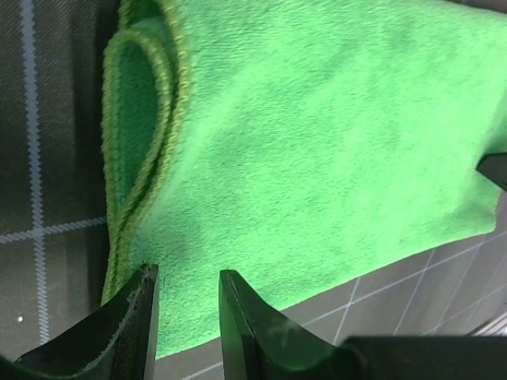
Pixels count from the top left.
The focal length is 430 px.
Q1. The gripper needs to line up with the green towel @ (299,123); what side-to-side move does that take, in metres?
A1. right by 0.043

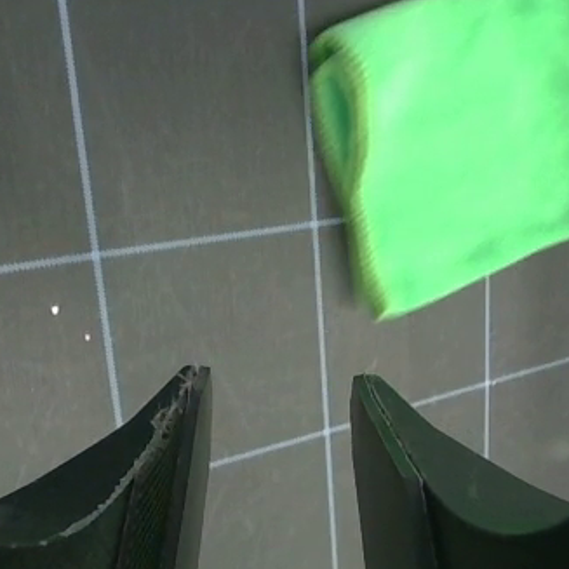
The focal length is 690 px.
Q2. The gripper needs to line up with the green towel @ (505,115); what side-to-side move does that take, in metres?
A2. right by 0.113

